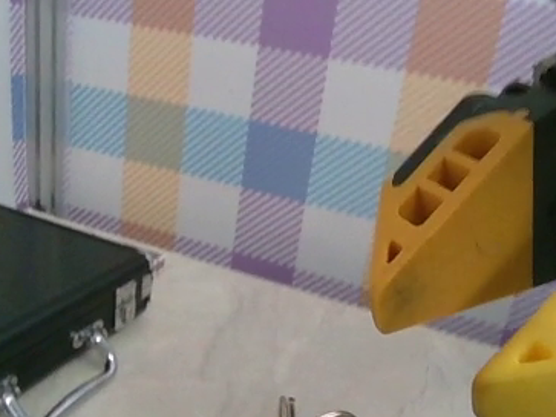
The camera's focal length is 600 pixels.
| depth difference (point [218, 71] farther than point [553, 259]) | 56 centimetres |
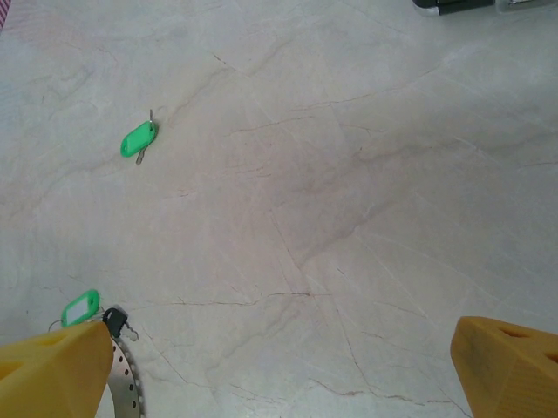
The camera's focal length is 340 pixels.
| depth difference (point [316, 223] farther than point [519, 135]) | 4 centimetres |
